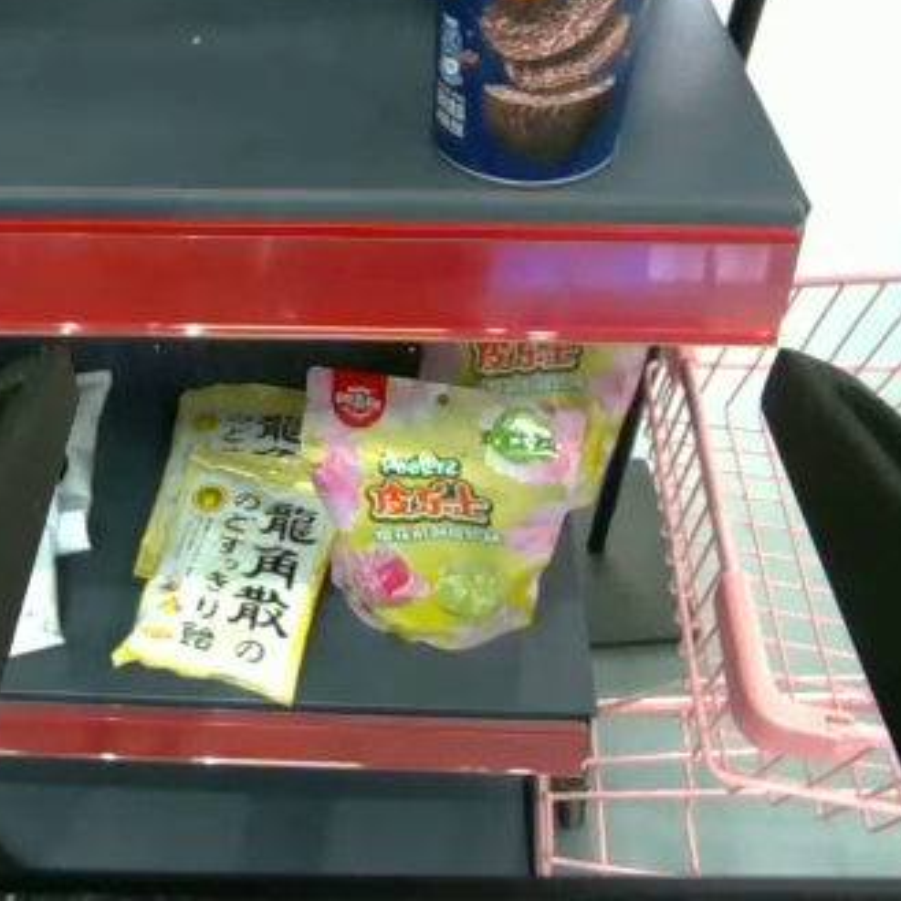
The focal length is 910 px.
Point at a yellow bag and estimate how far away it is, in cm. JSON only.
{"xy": [225, 612], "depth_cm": 63.2}
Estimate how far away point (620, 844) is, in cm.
100.0
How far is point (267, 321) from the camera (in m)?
0.308
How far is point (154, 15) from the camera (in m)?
0.407
